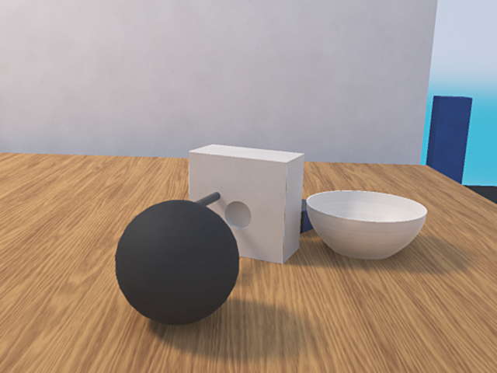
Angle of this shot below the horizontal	13°
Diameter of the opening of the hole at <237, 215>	23 millimeters
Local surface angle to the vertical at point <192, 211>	68°
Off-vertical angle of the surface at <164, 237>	40°
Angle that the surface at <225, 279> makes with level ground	89°
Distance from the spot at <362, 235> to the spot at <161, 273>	188 millimeters
